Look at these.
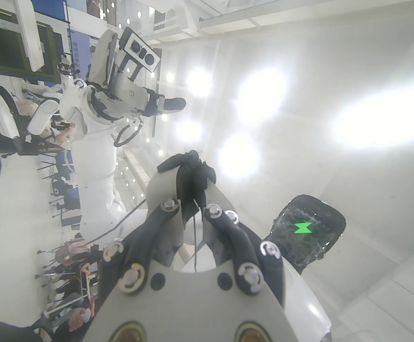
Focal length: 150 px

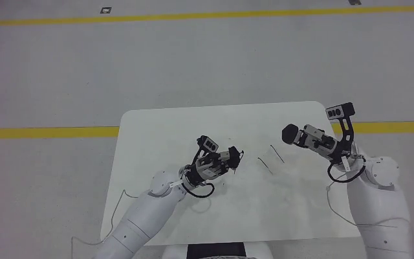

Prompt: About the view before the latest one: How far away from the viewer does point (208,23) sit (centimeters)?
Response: 425 cm

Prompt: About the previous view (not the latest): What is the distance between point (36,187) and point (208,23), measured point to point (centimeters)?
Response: 573 cm

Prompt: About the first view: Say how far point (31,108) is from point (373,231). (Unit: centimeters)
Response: 628 cm

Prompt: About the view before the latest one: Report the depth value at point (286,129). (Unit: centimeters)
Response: 385 cm

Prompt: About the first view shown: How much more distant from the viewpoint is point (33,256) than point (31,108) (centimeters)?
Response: 69 cm

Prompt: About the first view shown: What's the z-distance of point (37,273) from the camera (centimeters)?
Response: 257 cm

